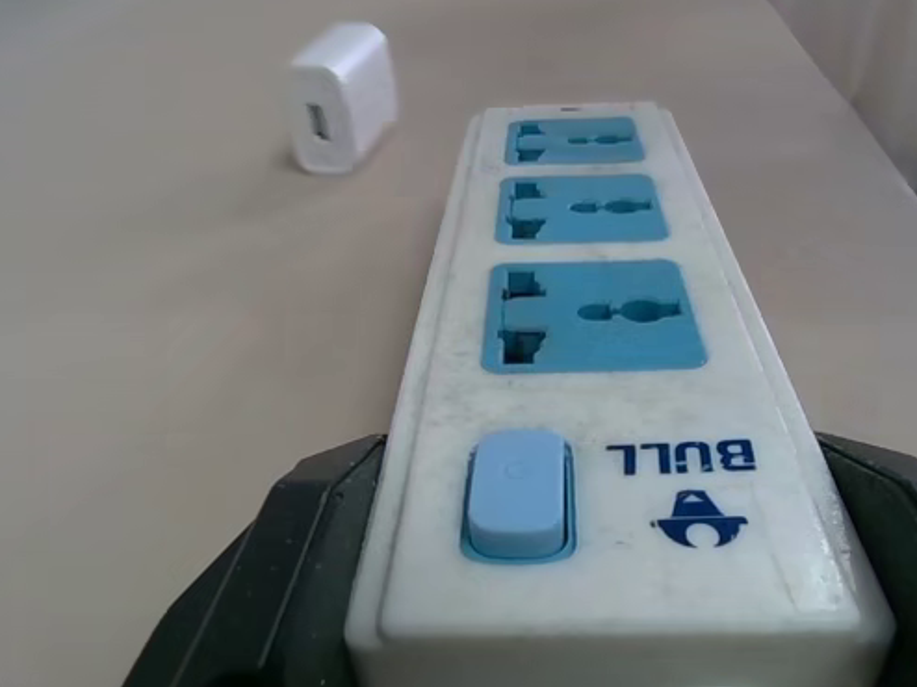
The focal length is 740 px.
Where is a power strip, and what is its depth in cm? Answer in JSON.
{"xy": [617, 572], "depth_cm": 7.6}
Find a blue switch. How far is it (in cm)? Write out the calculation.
Location: (520, 470)
Opposite edges: (468, 495), (570, 495)
Size in pixels = 570 - 468 = 102 px
Actual size ≈ 1.1 cm
Distance from the camera = focal length * actual size / size in pixels = 740 * 1.1 / 102 = 8.0 cm
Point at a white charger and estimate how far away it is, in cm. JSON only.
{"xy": [344, 108], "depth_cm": 22.1}
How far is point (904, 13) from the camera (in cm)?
100.5
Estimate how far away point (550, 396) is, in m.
0.10
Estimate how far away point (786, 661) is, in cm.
7.2
